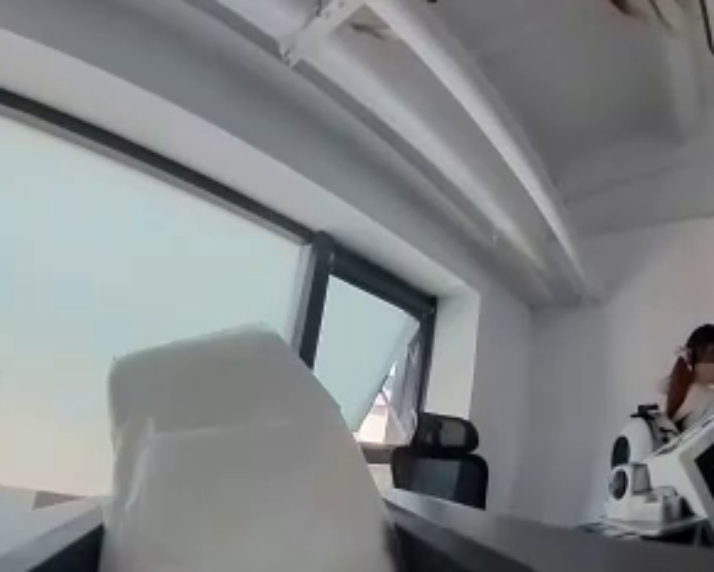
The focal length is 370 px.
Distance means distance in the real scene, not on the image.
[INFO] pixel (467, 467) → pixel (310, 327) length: 0.88m.
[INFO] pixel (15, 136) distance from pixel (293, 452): 1.31m.
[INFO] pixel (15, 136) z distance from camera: 0.77m.
